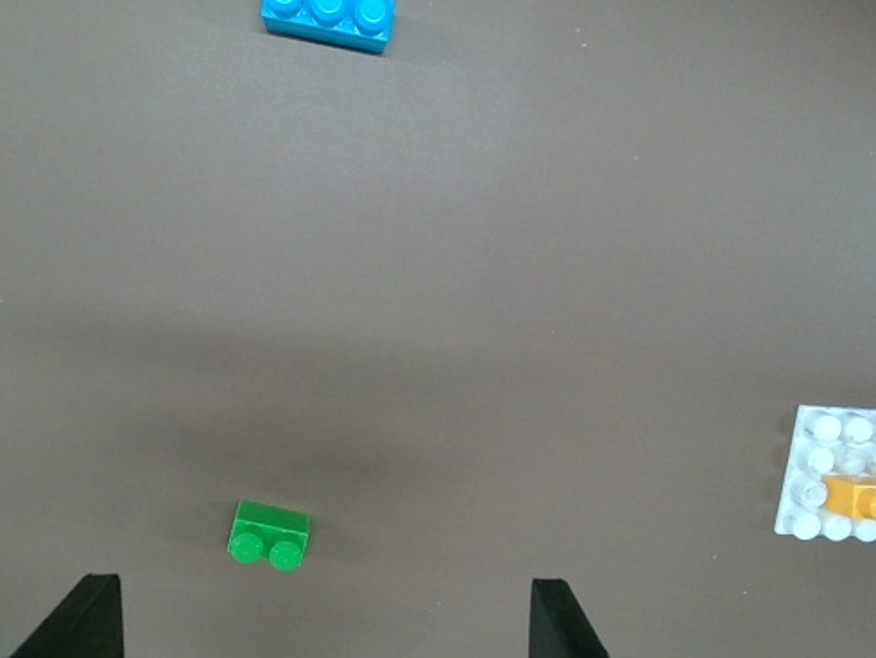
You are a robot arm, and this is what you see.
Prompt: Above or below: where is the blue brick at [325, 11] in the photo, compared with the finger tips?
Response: above

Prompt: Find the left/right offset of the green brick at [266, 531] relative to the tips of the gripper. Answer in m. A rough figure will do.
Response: left 0.08 m

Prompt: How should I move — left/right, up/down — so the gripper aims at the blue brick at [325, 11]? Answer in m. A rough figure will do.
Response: left 0.02 m, up 0.26 m

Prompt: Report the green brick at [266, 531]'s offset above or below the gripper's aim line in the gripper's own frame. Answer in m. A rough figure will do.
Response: down 0.14 m

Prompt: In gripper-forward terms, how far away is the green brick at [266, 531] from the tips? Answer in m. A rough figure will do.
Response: 0.40 m

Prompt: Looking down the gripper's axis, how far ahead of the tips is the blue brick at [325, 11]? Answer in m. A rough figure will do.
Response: 0.35 m

